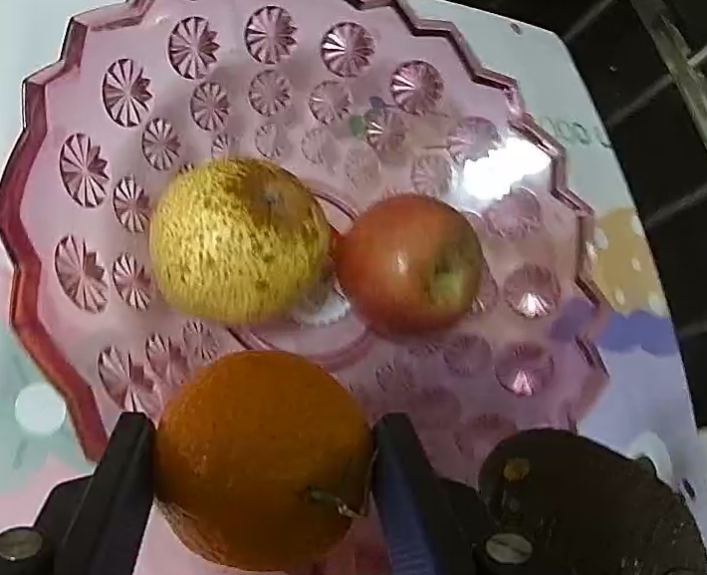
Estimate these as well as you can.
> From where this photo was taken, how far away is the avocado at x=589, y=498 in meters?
0.140 metres
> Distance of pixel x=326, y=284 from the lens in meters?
0.295 metres
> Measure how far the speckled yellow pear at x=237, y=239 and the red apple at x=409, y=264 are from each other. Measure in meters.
0.078 metres
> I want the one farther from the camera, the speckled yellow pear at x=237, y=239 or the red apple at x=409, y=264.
the red apple
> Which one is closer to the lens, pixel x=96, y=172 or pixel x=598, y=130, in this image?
pixel x=96, y=172
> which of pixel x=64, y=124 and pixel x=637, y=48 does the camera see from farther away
pixel x=637, y=48
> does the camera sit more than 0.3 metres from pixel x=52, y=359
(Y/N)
N
